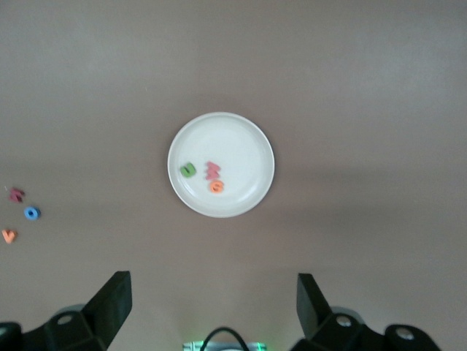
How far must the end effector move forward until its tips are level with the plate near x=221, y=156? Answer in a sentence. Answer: The gripper's remaining advance to be level with the plate near x=221, y=156 is 15.2 in.
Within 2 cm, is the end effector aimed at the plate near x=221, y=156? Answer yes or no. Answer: No
